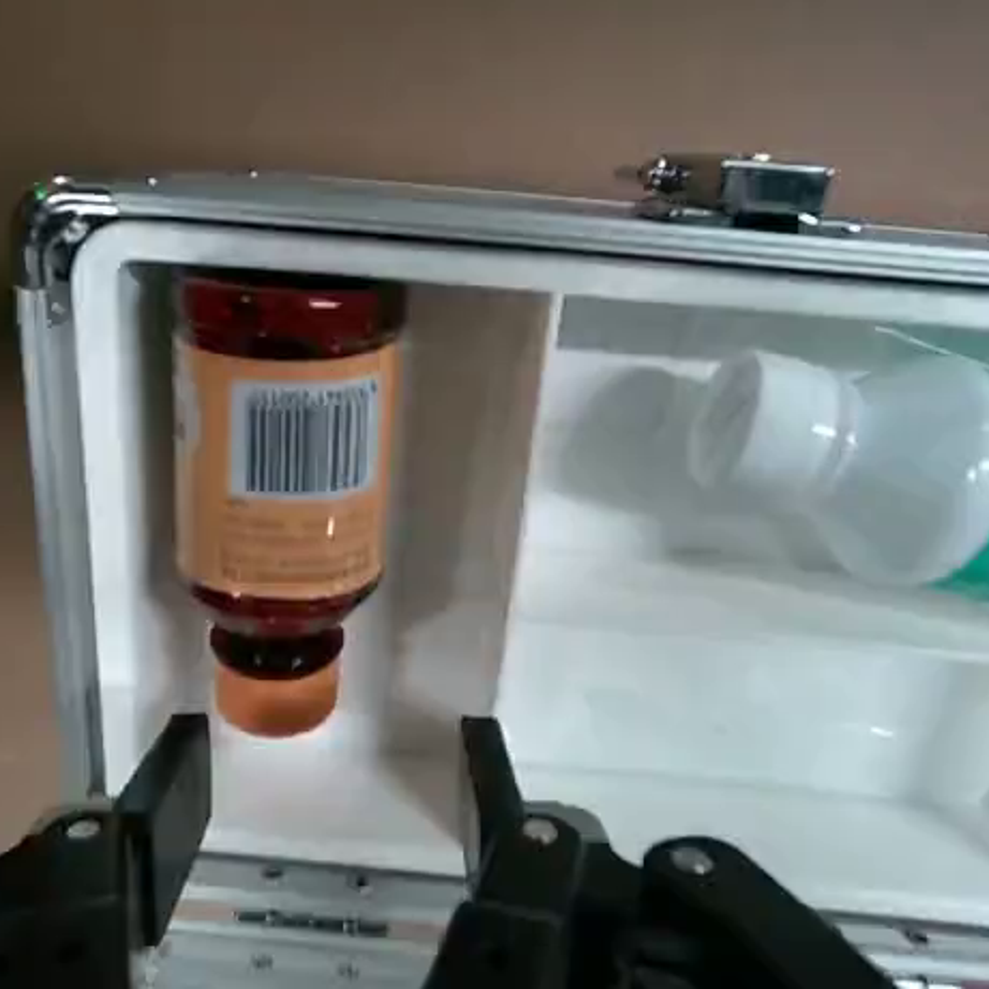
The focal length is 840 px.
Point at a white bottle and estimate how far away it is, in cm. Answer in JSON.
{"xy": [923, 468], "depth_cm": 14.8}
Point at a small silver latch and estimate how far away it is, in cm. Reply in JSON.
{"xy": [766, 194], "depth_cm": 13.3}
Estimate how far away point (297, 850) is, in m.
0.20
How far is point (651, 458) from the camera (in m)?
0.19
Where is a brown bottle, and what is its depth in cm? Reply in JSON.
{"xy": [284, 357], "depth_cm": 14.5}
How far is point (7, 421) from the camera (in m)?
0.28
